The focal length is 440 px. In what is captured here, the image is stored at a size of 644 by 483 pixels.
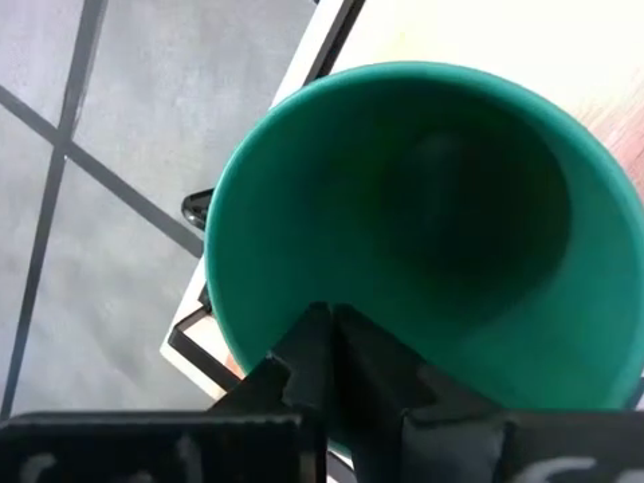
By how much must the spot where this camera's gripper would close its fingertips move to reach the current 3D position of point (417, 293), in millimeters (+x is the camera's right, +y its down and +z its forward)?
(30, -3, 39)

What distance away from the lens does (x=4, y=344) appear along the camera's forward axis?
6.969ft

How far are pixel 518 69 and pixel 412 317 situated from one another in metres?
0.09

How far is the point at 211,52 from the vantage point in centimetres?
123.8

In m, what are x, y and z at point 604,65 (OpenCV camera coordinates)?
(0.087, -0.055, 0.140)

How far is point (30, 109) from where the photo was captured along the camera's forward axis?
62.12 inches

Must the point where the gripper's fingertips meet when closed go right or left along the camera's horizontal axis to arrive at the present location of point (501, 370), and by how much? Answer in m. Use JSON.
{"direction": "right", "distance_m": 0.043}

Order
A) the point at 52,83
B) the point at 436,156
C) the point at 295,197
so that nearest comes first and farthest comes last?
1. the point at 295,197
2. the point at 436,156
3. the point at 52,83

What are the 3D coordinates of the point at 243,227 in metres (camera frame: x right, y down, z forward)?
(-0.019, -0.003, 0.104)

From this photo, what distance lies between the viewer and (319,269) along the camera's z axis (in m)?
0.14

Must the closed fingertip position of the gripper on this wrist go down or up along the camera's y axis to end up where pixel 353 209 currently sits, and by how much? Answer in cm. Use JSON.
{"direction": "up", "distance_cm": 3.1}

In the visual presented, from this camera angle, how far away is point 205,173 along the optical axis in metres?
1.36

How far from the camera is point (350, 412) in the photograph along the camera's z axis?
85 mm

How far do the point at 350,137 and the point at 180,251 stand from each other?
4.790 ft

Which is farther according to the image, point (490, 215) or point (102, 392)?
point (102, 392)

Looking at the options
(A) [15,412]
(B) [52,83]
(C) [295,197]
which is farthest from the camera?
(A) [15,412]

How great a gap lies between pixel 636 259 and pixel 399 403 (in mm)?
48

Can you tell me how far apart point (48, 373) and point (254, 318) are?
7.980 feet

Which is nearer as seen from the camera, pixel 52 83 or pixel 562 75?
pixel 562 75

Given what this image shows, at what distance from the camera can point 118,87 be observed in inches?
54.99

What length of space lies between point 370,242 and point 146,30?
1428 millimetres

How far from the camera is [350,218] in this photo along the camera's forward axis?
147 mm

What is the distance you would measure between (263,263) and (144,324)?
1.73 meters

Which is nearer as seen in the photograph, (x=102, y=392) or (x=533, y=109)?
(x=533, y=109)

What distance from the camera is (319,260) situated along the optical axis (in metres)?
0.14

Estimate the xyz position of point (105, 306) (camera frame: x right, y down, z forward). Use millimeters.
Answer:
(-898, 269, 1730)

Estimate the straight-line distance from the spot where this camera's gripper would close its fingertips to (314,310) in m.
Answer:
0.01
